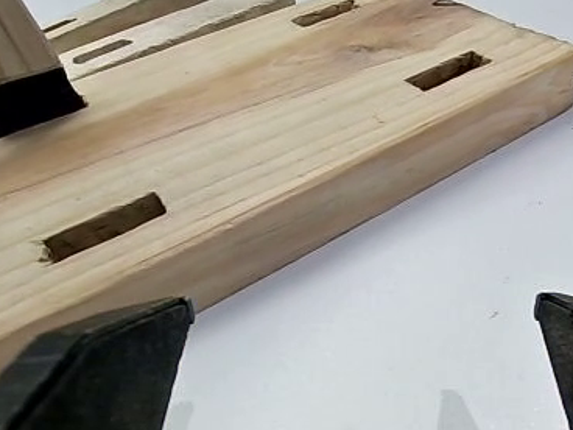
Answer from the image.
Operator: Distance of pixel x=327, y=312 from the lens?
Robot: The camera is 6.1 in from pixel x=327, y=312.
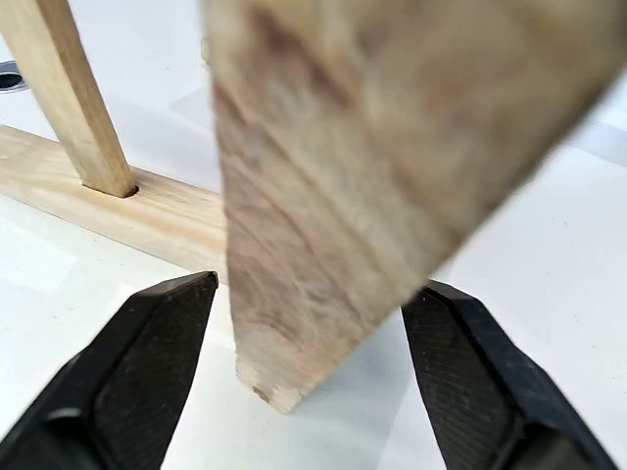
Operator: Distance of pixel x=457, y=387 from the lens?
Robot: The camera is 2.5 in from pixel x=457, y=387.
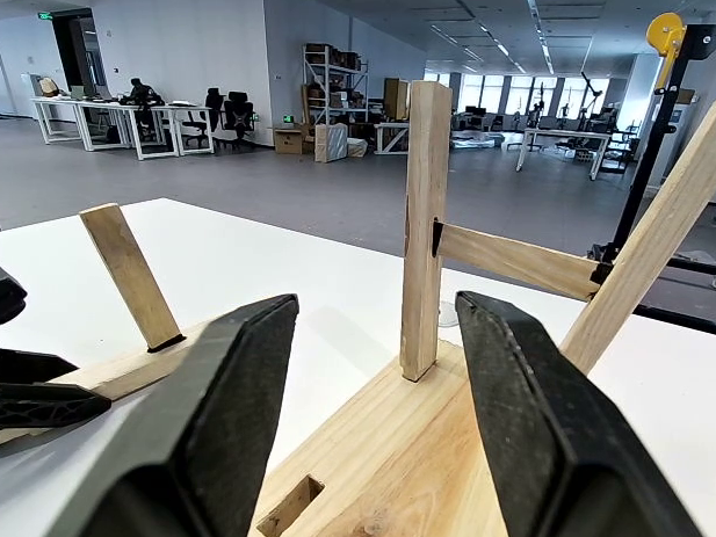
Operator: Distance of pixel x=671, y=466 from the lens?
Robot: The camera is 9.5 in from pixel x=671, y=466.
